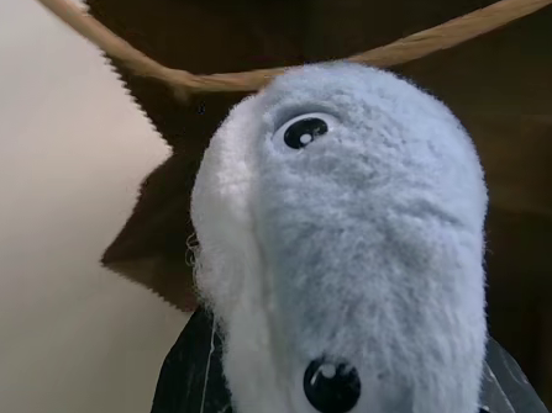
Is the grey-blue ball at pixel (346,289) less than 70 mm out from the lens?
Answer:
yes
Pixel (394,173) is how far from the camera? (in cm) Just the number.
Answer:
6.2
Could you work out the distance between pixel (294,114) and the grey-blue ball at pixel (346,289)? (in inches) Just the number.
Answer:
1.1
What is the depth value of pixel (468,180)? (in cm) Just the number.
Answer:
6.6
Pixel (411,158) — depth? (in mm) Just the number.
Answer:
64
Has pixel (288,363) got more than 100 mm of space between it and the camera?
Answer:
no
